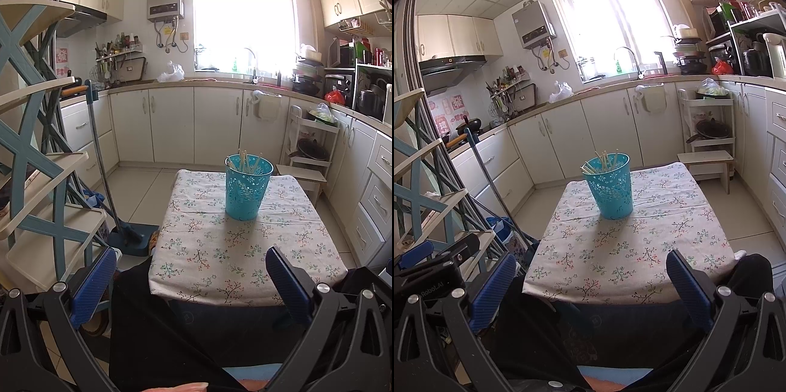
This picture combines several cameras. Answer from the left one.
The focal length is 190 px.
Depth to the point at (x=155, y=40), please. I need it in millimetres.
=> 1431
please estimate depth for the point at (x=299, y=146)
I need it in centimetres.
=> 124.6
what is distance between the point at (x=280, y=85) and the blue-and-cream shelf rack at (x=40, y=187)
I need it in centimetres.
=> 205.4
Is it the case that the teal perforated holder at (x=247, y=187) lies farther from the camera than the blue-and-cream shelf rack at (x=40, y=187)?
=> Yes
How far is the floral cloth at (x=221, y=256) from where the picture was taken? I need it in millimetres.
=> 431
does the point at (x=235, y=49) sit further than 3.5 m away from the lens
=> No
